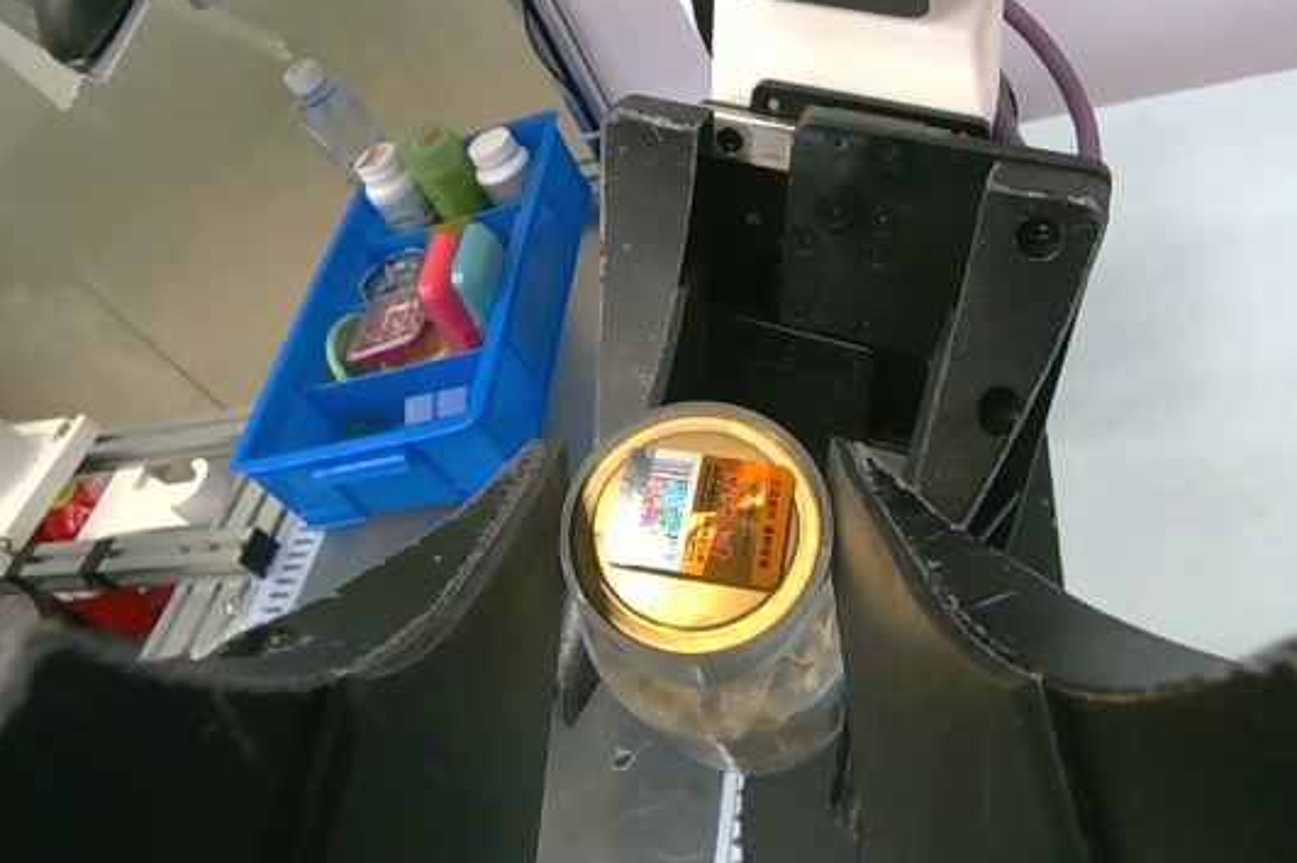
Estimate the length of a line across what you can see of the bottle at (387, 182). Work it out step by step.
Actual span ≈ 7.6 cm
Opposite edges: (368, 152), (416, 229)
Apparent span = √((416 - 368)² + (229 - 152)²) = 91 px
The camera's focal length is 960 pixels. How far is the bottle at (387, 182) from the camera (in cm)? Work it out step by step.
Depth = focal length · actual span / apparent span = 960 · 7.6 / 91 = 80.2 cm
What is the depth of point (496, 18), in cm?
91.6
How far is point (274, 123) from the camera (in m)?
1.106
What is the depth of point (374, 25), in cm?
95.8
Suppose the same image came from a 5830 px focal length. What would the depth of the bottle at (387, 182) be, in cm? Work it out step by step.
Depth = focal length · actual span / apparent span = 5830 · 7.6 / 91 = 486.9 cm
